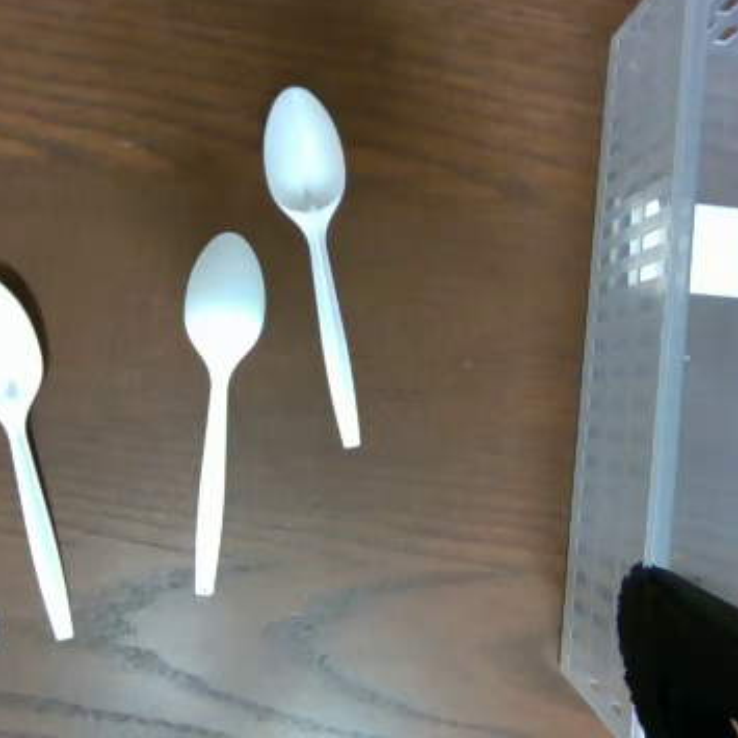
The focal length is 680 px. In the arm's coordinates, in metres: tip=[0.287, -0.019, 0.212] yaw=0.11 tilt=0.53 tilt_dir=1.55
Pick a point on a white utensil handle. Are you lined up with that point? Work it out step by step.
White utensil handle: at (44, 543)
Spot straight below the gripper: (255, 467)
Error right in the picture ≈ -0.095 m
Error up in the picture ≈ -0.036 m
Picture right, in the arm's axes = (cos(yaw), sin(yaw)) = (cos(0.11), sin(0.11)) = (0.994, 0.110)
Picture up, in the arm's axes = (-sin(yaw), cos(yaw)) = (-0.110, 0.994)
Move = error right × picture right + error up × picture up = -0.095 × (0.994, 0.110) + (-0.036) × (-0.110, 0.994) = (-0.090, -0.046) m
Goal = tip + move = (0.287, -0.019) + (-0.090, -0.046) = (0.197, -0.065) m
Length of the move = √((-0.090)² + (-0.046)²) = 0.101 m
Lined up (within 0.02 m)? 0.101 ≥ 0.02, so no
